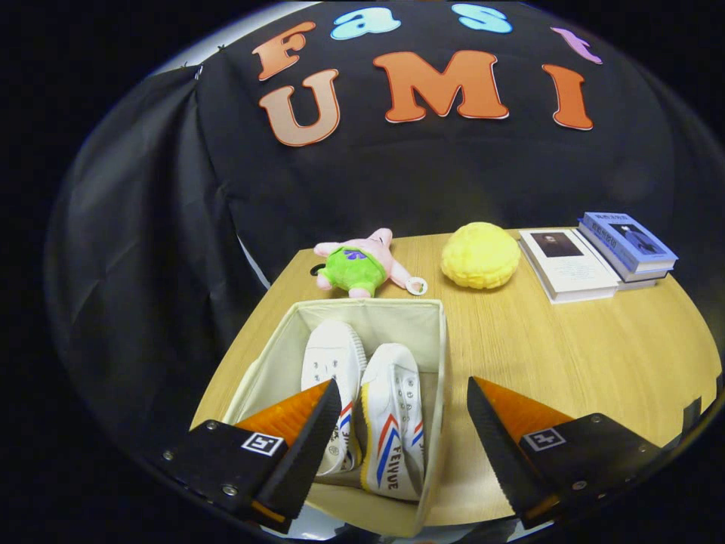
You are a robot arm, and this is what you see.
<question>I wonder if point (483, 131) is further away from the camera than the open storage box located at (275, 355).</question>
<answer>yes</answer>
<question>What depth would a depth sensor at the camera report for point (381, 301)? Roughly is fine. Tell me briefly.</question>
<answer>Roughly 10 inches.</answer>
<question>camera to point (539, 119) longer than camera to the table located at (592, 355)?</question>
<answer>yes</answer>
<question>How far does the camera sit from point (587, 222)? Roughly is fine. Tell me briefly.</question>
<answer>Close to 17 inches.</answer>
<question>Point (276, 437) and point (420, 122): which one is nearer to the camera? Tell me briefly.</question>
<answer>Should be point (276, 437).</answer>
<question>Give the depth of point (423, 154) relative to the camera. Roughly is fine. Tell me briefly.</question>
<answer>Depth: 25 inches.</answer>
